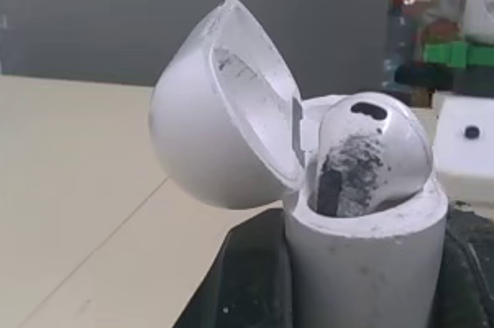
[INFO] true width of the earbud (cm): 1.4
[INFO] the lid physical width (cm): 2.1
